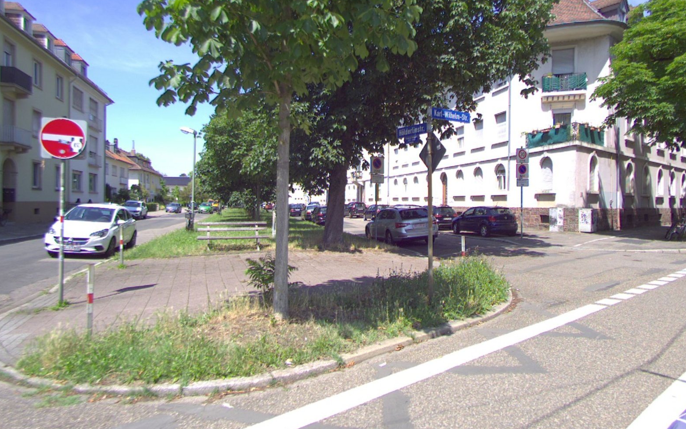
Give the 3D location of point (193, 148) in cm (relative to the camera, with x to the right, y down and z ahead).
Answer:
(-657, -282, 1908)

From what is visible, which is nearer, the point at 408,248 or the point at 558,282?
the point at 558,282

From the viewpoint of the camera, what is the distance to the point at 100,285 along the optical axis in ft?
27.0

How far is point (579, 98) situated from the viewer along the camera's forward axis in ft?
76.2

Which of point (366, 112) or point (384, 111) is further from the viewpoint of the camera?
point (384, 111)

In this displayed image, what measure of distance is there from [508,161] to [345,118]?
16.1 metres

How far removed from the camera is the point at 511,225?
2021 cm

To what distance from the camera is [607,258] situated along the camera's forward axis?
1222 cm

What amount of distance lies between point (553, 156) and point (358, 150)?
13.0m

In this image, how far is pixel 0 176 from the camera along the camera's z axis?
1008 inches

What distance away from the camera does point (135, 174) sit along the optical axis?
73.8 meters

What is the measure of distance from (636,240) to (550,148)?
254 inches

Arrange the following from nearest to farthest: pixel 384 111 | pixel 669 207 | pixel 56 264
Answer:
pixel 56 264
pixel 384 111
pixel 669 207

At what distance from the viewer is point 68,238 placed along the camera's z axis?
1215 centimetres

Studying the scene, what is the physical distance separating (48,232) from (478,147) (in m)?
23.9

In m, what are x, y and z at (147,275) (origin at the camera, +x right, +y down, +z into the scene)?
(-3.96, 1.19, 8.83)

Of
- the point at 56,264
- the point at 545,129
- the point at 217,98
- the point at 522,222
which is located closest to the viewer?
the point at 217,98

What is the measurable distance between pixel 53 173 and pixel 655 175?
4083 centimetres

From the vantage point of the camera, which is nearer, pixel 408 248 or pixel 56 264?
pixel 56 264

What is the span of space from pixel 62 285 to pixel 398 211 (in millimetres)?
11020

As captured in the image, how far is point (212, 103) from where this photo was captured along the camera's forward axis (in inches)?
197

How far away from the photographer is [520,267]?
10.9 meters

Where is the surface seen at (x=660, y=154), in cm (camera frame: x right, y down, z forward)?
(2042, -374, 2811)
